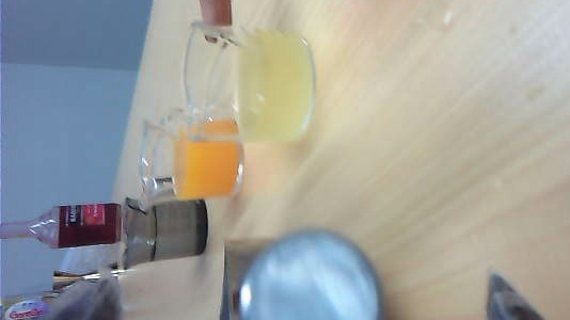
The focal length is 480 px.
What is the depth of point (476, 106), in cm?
14.6
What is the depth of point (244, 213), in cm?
33.3
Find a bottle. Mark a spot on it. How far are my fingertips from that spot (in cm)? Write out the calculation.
Where the fingertips would meet: pixel (302, 285), depth ≈ 9.6 cm
Bottle: pixel (67, 225), depth ≈ 103.9 cm
Ahead = object depth − fingertip depth = 103.9 − 9.6 = 94.3 cm
Right of the fingertips ≈ -58.8 cm
Down from the fingertips ≈ 23.8 cm
Total distance = √(ahead² + right² + down²) = √(94.3² + (-58.8)² + 23.8²) = 113.7 cm
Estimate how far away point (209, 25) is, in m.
0.25
